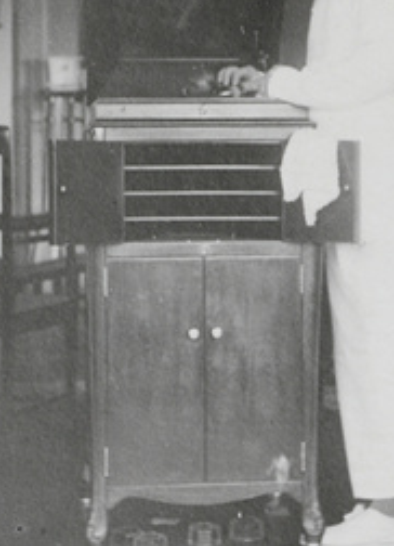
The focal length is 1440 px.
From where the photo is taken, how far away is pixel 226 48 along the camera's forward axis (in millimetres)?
5494

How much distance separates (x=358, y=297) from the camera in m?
3.95

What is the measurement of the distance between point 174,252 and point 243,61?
181 cm

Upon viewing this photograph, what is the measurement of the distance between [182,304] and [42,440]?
1.73 meters

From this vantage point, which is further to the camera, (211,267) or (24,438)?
(24,438)

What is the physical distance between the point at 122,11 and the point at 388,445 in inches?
89.3

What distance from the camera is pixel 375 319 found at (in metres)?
3.93

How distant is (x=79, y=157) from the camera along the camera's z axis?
3.77 metres

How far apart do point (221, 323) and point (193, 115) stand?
0.58 meters

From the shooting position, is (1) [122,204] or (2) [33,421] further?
(2) [33,421]

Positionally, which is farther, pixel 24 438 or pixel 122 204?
pixel 24 438

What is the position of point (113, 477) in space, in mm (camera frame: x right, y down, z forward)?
(-223, 545, 3931)

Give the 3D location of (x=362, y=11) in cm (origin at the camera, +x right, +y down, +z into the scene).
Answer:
(45, -71, 388)

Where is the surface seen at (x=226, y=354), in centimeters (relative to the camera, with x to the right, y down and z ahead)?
(8, 22, 391)

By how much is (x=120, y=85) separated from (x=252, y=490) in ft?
4.72

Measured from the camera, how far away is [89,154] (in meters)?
3.77

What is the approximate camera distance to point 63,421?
574 centimetres

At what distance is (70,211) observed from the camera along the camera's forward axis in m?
3.79

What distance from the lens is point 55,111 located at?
7.56 m

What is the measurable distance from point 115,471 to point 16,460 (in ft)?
4.38

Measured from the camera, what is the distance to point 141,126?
3.71 metres
